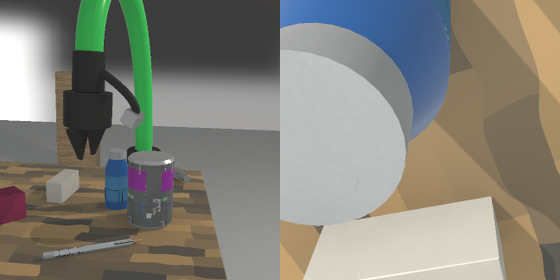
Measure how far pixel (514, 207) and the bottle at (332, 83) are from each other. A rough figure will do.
6 inches

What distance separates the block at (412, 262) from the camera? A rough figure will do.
7 inches

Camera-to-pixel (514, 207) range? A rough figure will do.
8 inches

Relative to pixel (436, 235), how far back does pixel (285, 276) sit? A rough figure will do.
2 inches

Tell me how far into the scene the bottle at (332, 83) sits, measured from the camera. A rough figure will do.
2 inches

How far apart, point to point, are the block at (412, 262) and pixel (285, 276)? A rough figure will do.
4 inches

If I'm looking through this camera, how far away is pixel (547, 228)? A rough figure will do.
8 inches

